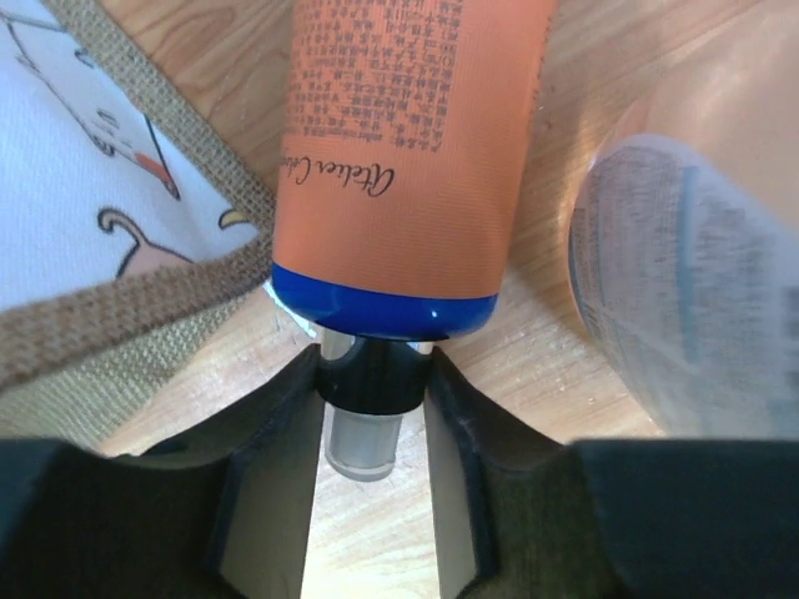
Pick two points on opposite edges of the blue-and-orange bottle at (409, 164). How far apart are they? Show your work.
Physical size ≈ 5.4 cm
Endpoints: (283, 153), (521, 174)
Apparent size = √((521 - 283)² + (174 - 153)²) = 239 px
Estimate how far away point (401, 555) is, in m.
0.172
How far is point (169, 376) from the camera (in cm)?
16.4
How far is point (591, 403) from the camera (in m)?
0.152
